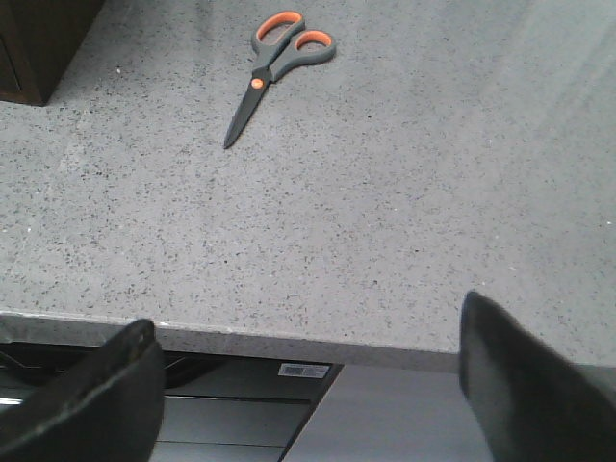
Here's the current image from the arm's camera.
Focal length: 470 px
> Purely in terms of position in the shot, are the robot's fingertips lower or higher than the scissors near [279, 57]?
In the shot, the robot's fingertips appear lower than the scissors near [279, 57].
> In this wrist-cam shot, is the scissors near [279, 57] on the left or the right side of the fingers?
Left, no doubt.
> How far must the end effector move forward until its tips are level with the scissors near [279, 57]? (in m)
Approximately 0.373 m.
